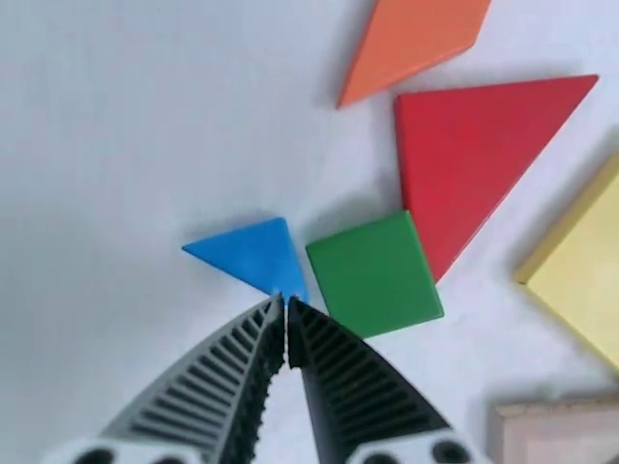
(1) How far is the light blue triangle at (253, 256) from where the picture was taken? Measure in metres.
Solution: 0.134 metres
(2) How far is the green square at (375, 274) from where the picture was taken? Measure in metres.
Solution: 0.134 metres
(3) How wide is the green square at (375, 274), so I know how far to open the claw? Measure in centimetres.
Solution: 3.3 centimetres
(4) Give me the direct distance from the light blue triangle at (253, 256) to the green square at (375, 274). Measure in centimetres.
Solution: 3.8 centimetres
